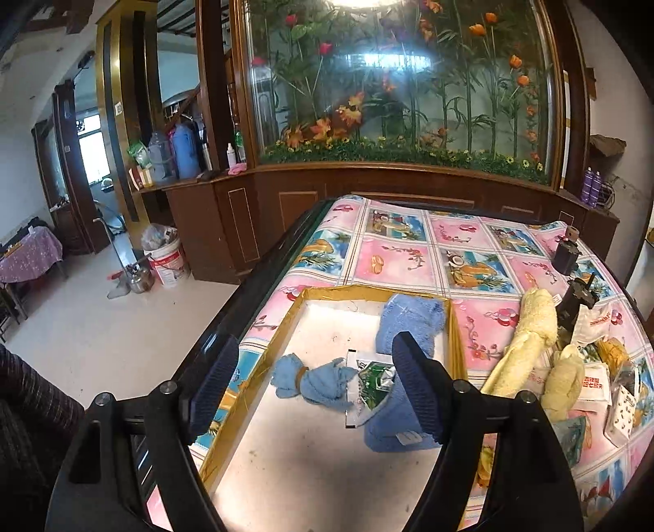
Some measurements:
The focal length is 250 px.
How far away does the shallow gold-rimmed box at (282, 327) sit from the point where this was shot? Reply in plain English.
The range from the camera to the shallow gold-rimmed box at (282, 327) is 266 mm.

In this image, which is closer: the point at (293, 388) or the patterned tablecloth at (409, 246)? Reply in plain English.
Checking the point at (293, 388) against the patterned tablecloth at (409, 246), the one with less depth is the point at (293, 388).

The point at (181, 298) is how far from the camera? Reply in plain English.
The point at (181, 298) sits 1605 mm from the camera.

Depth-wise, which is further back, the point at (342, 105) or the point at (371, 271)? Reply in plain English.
Between the point at (342, 105) and the point at (371, 271), the one lying at greater depth is the point at (342, 105).

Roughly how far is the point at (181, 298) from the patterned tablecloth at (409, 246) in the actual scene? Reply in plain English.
The distance of the point at (181, 298) from the patterned tablecloth at (409, 246) is about 1627 mm.

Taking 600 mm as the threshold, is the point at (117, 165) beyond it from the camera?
Yes

